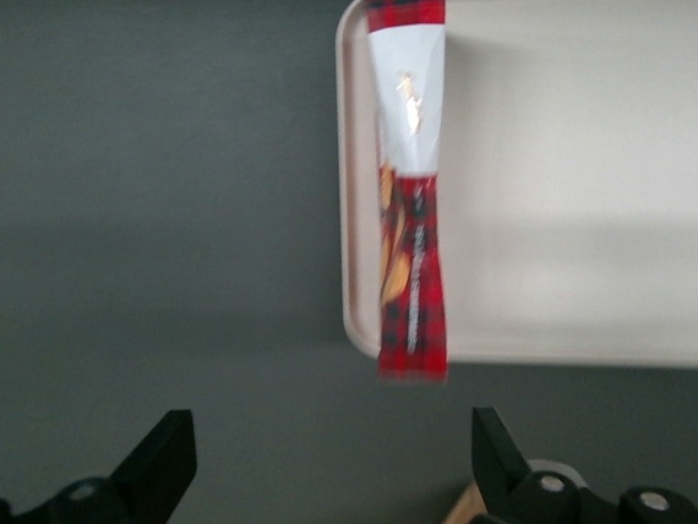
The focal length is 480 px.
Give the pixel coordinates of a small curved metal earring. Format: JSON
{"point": null}
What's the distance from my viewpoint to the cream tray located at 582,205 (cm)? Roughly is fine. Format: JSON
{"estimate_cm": 33}
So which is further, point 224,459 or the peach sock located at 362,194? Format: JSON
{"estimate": null}
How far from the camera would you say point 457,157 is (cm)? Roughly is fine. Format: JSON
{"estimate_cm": 34}
